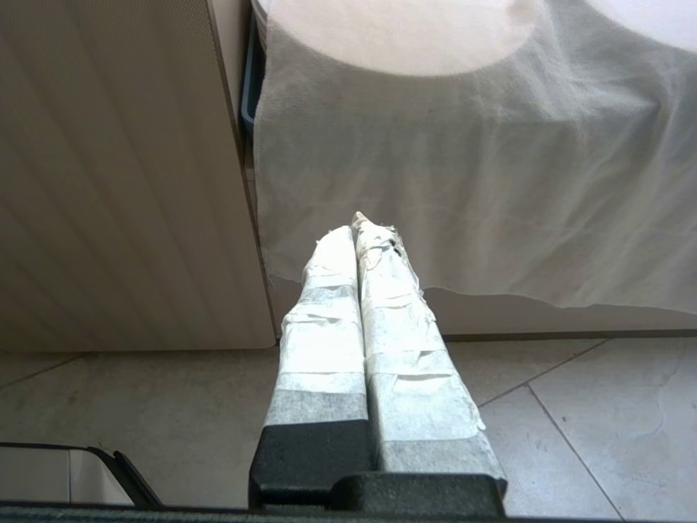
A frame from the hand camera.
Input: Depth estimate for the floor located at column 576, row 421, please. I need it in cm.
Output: 68.2 centimetres
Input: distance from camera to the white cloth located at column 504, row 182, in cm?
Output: 40.4 centimetres
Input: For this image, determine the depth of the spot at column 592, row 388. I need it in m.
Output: 0.711 metres
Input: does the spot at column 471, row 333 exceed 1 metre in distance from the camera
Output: nope
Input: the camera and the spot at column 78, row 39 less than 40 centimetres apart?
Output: yep
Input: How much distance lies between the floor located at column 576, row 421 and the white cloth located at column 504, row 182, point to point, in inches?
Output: 17.7 inches
